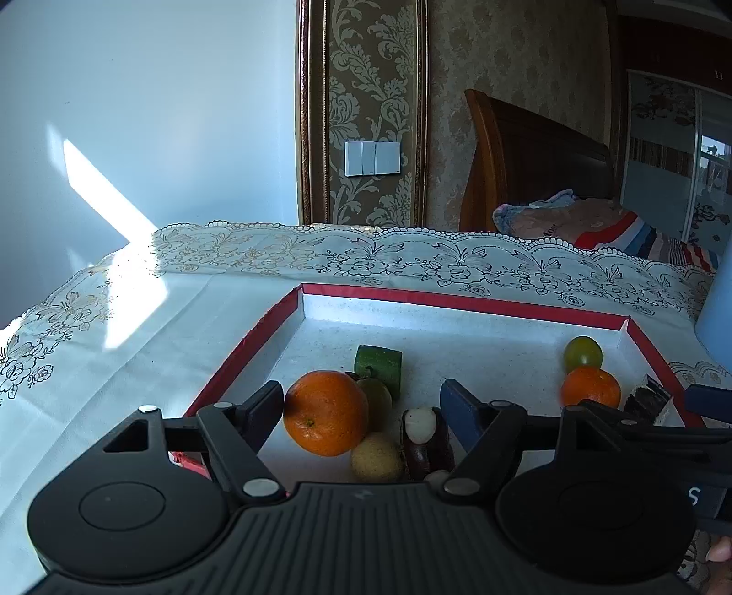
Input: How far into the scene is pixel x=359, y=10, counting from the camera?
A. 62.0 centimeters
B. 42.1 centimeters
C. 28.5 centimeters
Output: A.
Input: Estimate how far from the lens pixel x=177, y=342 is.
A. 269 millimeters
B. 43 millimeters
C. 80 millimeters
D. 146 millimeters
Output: A.
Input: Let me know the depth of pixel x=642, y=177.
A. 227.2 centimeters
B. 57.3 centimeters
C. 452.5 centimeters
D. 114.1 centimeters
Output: A.
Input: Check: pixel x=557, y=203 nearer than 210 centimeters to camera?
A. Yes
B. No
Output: A.
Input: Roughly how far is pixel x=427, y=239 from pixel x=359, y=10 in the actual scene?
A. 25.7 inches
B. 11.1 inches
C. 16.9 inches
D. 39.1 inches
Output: A.
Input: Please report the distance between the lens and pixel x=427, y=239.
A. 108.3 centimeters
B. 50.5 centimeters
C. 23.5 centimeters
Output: B.
